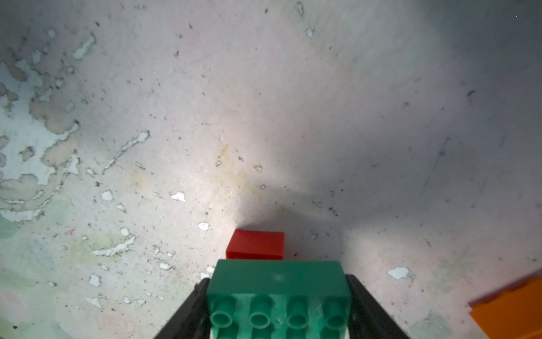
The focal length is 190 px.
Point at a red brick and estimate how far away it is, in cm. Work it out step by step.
Location: (255, 245)
Opposite edges: (228, 244), (284, 245)
Size in pixels = √((284 - 228)² + (245 - 244)²) = 56 px
True size ≈ 3.2 cm
Distance = focal length × true size / size in pixels = 190 × 3.2 / 56 = 10.9 cm
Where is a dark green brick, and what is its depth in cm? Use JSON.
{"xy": [275, 276], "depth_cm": 8.4}
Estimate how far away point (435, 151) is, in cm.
9.8
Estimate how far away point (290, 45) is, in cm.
8.9
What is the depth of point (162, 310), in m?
0.15
